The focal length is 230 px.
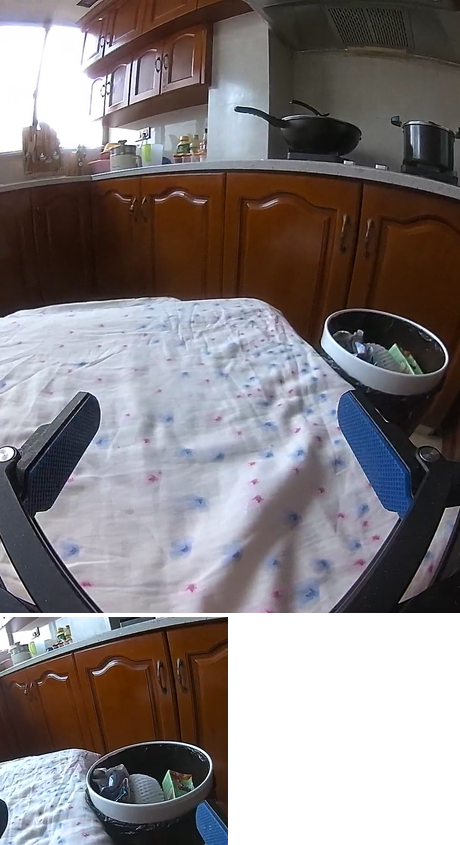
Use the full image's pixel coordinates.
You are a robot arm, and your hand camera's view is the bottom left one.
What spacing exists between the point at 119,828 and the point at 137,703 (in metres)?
0.613

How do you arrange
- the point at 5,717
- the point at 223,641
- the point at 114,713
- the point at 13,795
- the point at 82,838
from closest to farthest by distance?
the point at 82,838
the point at 13,795
the point at 223,641
the point at 114,713
the point at 5,717

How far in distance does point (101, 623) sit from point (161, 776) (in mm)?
1000

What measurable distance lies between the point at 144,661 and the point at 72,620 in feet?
2.553

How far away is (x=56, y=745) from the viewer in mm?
1321

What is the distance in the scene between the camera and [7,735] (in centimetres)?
161.0

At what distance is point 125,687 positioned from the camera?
842 mm

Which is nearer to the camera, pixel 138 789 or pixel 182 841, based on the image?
pixel 182 841

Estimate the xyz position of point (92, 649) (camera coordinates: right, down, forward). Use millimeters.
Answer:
(-83, -331, 873)

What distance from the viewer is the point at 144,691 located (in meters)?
0.798

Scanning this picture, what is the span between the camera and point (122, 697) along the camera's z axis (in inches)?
34.33

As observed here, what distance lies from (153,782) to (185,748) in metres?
0.098

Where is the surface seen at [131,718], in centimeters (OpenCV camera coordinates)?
(6.8, -4.8, 88.4)

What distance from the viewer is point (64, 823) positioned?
0.933ft

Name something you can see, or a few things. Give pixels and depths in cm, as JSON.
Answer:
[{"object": "bin", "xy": [132, 813], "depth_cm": 26.2}]

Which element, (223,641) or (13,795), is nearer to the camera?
(13,795)

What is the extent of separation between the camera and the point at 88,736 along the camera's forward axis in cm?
109.3

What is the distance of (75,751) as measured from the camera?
0.541 meters
